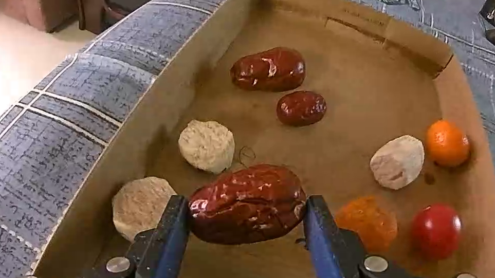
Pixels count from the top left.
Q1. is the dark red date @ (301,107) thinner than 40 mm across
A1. Yes

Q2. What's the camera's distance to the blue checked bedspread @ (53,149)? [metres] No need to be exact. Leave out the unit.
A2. 0.15

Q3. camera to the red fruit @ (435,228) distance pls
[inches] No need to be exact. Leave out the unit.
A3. 5

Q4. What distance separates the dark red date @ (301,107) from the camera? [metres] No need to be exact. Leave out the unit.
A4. 0.18

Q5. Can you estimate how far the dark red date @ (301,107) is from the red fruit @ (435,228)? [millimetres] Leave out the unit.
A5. 103

